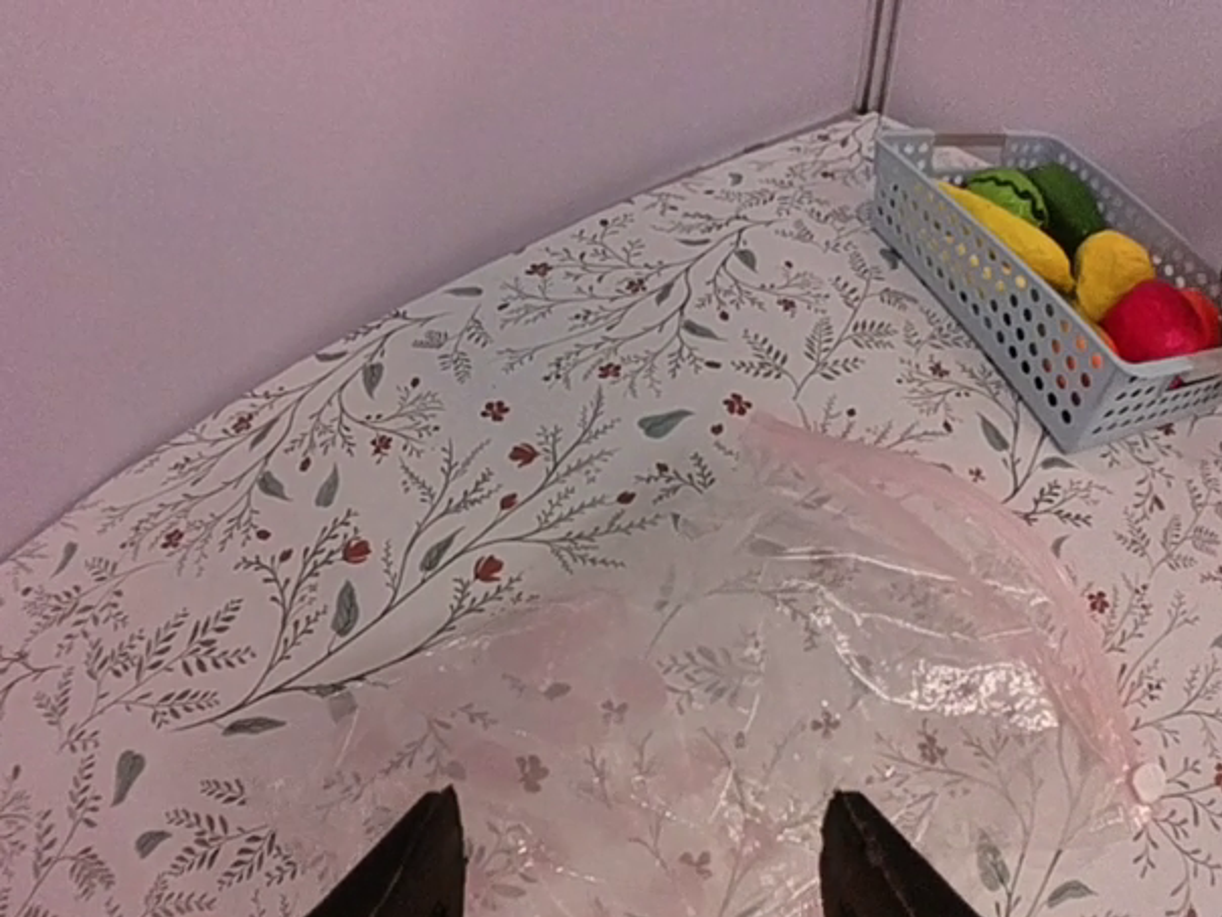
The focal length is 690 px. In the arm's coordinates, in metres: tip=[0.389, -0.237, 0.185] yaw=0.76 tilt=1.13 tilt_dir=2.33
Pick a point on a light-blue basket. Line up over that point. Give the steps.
Light-blue basket: at (1089, 395)
Spot straight below the gripper: (642, 906)
Error right in the picture ≈ 0.261 m
Error up in the picture ≈ 0.236 m
Picture right, in the arm's axes = (cos(yaw), sin(yaw)) = (cos(0.76), sin(0.76)) = (0.725, 0.689)
Picture up, in the arm's axes = (-sin(yaw), cos(yaw)) = (-0.689, 0.725)
Move = error right × picture right + error up × picture up = 0.261 × (0.725, 0.689) + 0.236 × (-0.689, 0.725) = (0.027, 0.351) m
New position = tip + move = (0.389, -0.237) + (0.027, 0.351) = (0.416, 0.114) m
Length of the move = √(0.027² + 0.351²) = 0.352 m
Lined up to begin with (within 0.02 m)? 0.352 ≥ 0.02, so no
